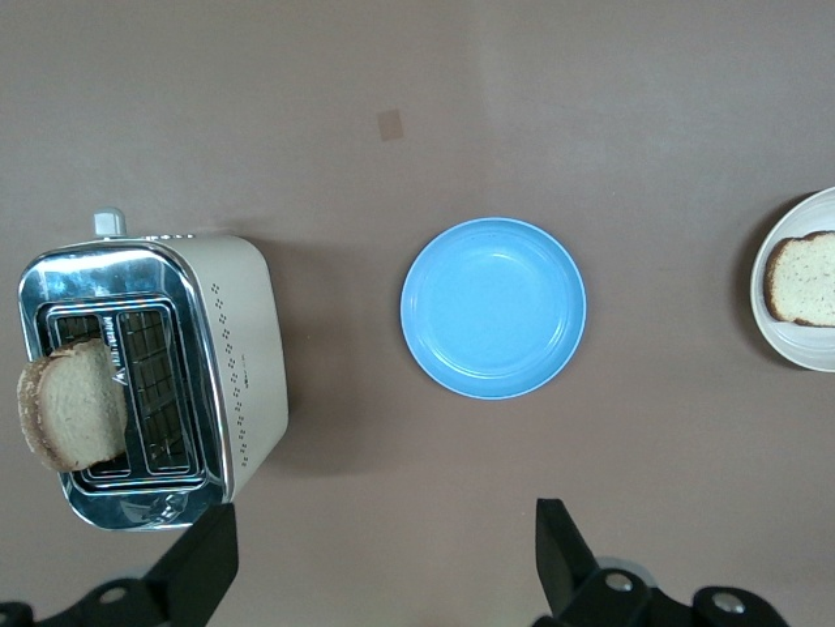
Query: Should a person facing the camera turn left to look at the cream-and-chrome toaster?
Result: No
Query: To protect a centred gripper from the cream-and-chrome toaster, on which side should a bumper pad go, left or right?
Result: Left
